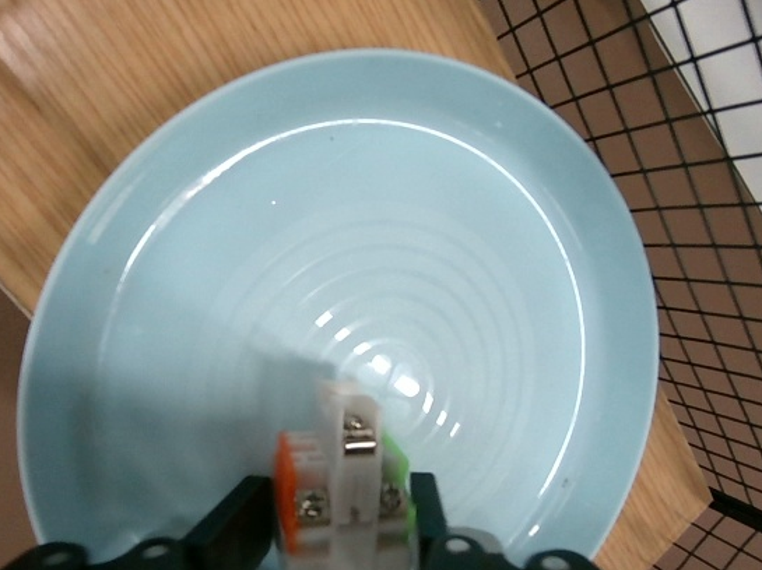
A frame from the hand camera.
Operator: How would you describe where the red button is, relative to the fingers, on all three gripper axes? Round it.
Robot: Looks like 1 cm left, 3 cm up and 4 cm back.
